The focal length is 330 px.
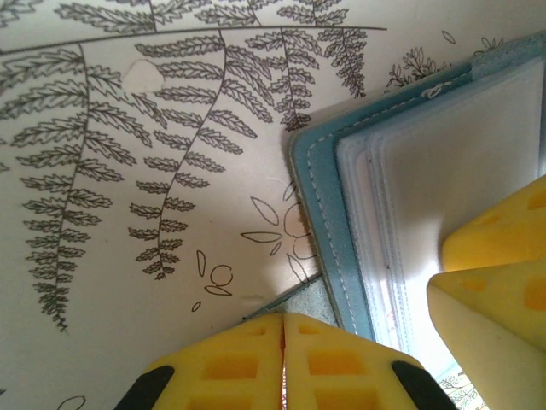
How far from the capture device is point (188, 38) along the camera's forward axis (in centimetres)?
6.3

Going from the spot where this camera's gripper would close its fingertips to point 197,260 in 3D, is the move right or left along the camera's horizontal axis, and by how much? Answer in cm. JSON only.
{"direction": "left", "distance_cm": 2.0}

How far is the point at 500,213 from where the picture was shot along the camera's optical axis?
0.296 ft

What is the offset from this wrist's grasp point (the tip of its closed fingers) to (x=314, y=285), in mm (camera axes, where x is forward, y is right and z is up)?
(0, 9, 12)

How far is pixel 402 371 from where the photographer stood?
60mm

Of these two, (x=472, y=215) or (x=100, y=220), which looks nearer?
(x=100, y=220)

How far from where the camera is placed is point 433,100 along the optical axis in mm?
86

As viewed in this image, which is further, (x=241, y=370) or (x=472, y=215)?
(x=472, y=215)

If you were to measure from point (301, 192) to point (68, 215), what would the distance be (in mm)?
50

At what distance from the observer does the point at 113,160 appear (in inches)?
2.54

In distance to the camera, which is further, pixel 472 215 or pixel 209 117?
pixel 472 215

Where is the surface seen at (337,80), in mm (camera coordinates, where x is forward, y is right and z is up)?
(78, 15, 30)

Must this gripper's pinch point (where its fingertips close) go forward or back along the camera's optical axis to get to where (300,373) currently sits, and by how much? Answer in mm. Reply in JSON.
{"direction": "back", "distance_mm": 33}

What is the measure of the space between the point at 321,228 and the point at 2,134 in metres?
0.067

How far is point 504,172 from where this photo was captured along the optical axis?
0.105 m

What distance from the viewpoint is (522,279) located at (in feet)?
0.207

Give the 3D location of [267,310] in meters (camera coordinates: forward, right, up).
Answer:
(0.090, -0.002, -0.029)

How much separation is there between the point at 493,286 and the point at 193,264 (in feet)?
0.211

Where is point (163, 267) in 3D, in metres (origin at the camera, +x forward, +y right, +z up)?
(0.075, -0.026, -0.014)

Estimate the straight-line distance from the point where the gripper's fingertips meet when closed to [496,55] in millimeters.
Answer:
99

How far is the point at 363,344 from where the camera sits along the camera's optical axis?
0.231 ft

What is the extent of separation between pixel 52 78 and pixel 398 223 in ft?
0.275

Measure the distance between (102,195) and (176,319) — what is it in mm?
35

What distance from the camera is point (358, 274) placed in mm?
92
